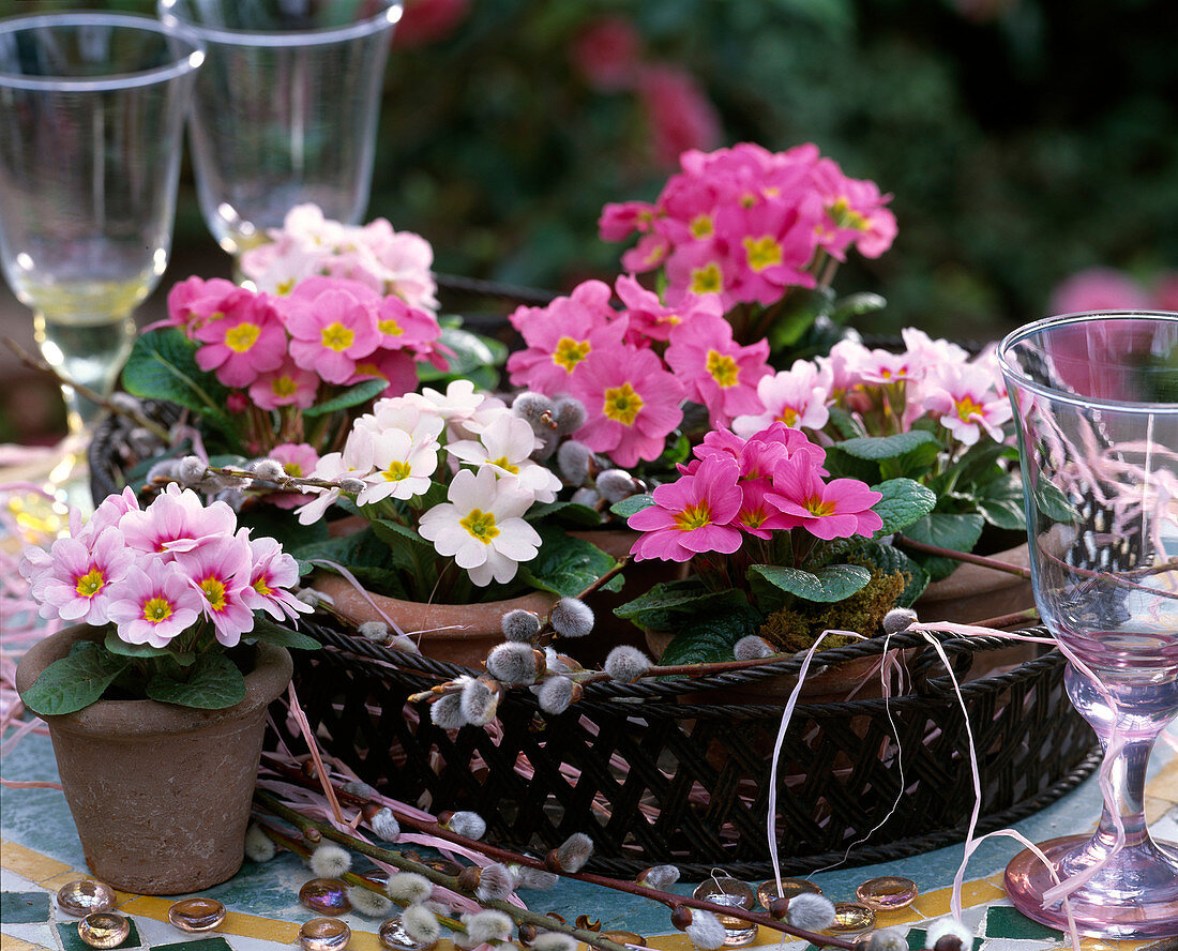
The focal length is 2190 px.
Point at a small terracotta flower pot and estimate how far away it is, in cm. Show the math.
Pixel: (161, 776)
Edges: (57, 633), (231, 876)
Apparent size = √((231 - 57)² + (876 - 633)²) = 299 px
True size ≈ 10.3 cm
Distance = focal length · true size / apparent size = 2190 · 10.3 / 299 = 75.4 cm
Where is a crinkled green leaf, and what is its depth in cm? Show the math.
Pixel: (816, 579)
Edges: (750, 573), (867, 583)
Apparent size = √((867 - 750)² + (583 - 573)²) = 117 px
True size ≈ 4.1 cm
Distance = focal length · true size / apparent size = 2190 · 4.1 / 117 = 76.7 cm
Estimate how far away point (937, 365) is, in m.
0.87
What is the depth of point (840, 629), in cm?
77.8
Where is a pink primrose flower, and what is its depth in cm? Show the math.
Pixel: (627, 403)
Edges: (617, 344), (636, 462)
Apparent size = √((636 - 617)² + (462 - 344)²) = 120 px
True size ≈ 4.7 cm
Distance = focal length · true size / apparent size = 2190 · 4.7 / 120 = 85.8 cm
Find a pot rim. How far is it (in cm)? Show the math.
Pixel: (151, 709)
Edges: (16, 689), (281, 693)
Apparent size = √((281 - 16)² + (693 - 689)²) = 265 px
True size ≈ 8.9 cm
Distance = focal length · true size / apparent size = 2190 · 8.9 / 265 = 73.6 cm
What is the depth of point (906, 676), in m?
0.78
